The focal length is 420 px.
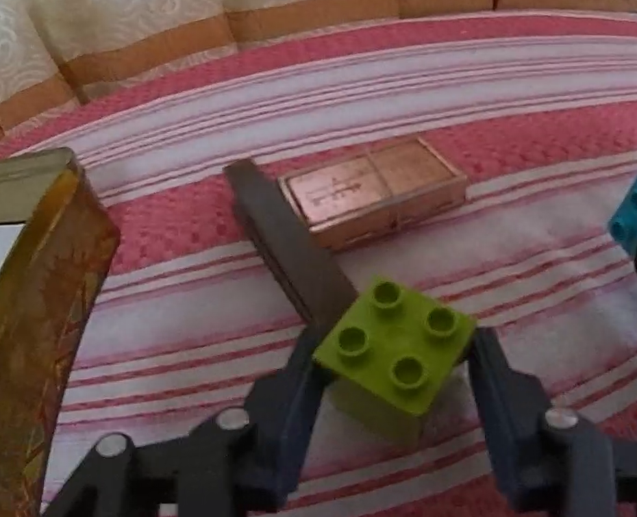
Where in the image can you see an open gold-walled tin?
(18,348)

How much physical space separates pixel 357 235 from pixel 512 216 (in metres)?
0.069

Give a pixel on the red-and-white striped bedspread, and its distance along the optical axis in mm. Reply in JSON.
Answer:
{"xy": [580, 122], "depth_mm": 207}

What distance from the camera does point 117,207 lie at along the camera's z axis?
0.214 metres

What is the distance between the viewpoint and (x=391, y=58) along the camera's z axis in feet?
0.921

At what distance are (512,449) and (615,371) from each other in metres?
0.081

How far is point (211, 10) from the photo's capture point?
294mm

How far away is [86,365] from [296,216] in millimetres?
109

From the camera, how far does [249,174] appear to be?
176 millimetres

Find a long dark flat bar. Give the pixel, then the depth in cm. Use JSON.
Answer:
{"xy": [289, 239], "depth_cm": 14.8}

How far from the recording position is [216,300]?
6.47 inches

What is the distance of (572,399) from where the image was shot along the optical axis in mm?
114

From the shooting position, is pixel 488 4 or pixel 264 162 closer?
pixel 264 162

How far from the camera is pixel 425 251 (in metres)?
0.164

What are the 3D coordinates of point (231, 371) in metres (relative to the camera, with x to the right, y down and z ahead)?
(-0.032, 0.040, 0.144)

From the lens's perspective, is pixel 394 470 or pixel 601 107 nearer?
pixel 394 470

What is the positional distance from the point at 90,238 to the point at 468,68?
260 millimetres

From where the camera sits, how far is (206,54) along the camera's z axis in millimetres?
321

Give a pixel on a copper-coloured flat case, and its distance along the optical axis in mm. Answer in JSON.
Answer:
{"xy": [375, 194], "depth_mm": 166}

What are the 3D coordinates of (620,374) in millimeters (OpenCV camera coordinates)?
(103, 43, 114)

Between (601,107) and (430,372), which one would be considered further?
(601,107)
